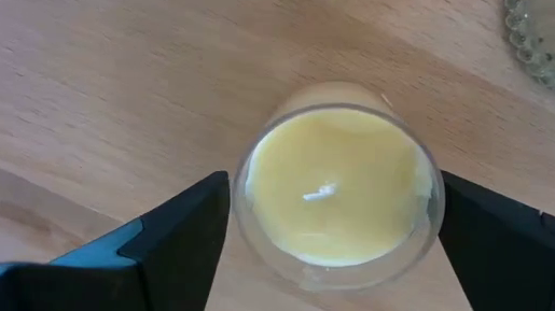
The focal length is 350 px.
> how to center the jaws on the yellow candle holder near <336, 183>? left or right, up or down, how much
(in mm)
1 to the left / 8 up
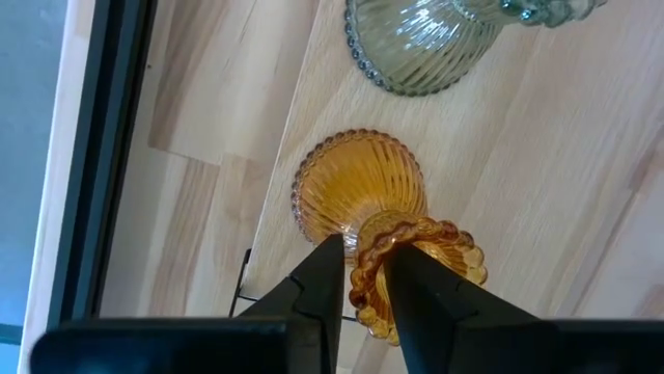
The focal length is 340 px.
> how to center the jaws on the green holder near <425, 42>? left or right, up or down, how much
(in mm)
31 to the right / 67 up
